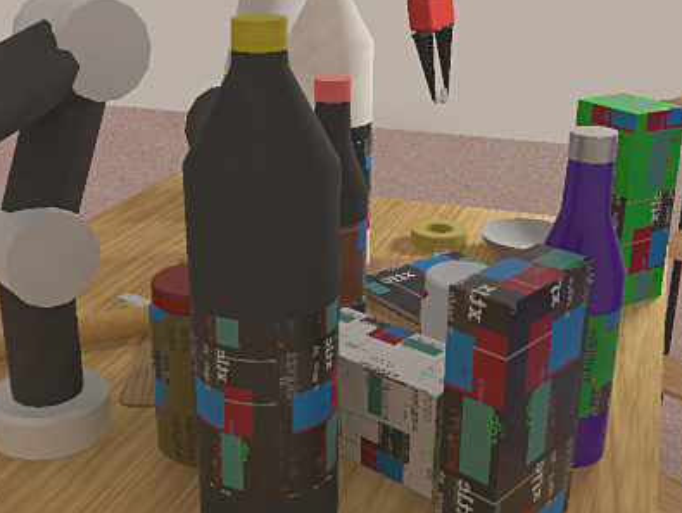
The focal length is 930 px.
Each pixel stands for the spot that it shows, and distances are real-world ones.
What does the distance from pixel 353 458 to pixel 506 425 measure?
0.168 meters

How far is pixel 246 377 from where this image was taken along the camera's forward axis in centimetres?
51.6

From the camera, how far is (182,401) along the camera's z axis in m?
0.620

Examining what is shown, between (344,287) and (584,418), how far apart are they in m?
0.233

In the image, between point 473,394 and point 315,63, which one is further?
point 315,63

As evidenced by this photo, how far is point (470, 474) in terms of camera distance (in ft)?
1.736

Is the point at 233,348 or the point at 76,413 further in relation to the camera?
the point at 76,413

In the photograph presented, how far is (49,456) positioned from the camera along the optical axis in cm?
64.4

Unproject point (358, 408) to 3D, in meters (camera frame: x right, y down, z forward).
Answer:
(0.012, 0.103, 0.630)

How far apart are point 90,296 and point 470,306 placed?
1.720 ft

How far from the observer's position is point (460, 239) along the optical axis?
3.387ft

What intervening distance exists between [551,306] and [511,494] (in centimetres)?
11.2

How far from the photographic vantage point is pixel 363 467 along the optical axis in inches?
25.47

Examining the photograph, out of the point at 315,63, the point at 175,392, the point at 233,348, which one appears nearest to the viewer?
the point at 233,348

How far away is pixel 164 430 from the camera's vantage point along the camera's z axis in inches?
25.11

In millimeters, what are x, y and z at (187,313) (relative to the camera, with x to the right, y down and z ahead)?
(-99, 37, 598)

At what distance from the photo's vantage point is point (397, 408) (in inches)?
23.83
